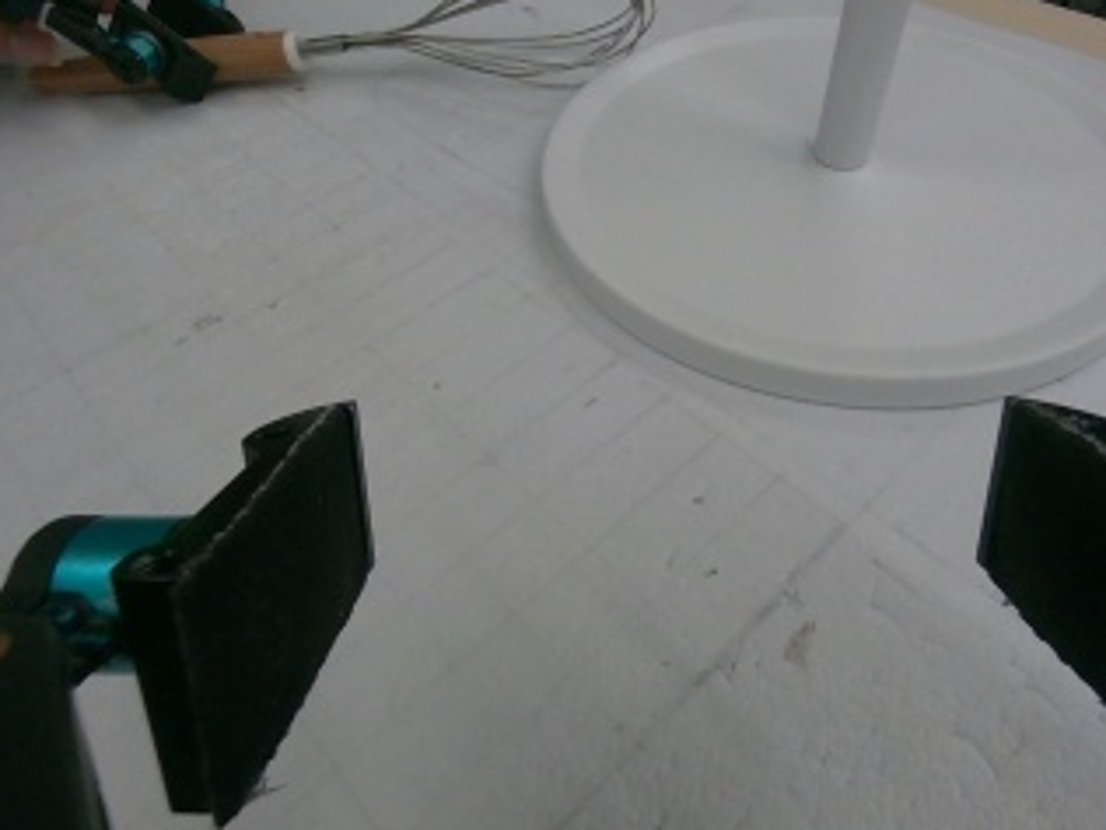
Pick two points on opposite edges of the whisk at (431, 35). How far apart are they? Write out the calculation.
Actual span ≈ 18.6 cm
Edge pixels: (218, 38), (642, 33)
Span in pixels = √((642 − 218)² + (38 − 33)²) = 424 px
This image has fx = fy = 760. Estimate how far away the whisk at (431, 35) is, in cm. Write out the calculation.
Distance = focal length × actual span / span in pixels = 760 × 18.6 / 424 = 33.3 cm
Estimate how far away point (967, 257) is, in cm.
22.4
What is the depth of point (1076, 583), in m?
0.083
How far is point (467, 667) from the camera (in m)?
0.163
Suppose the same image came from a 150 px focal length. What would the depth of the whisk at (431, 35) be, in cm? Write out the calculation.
Distance = focal length × actual span / span in pixels = 150 × 18.6 / 424 = 6.6 cm
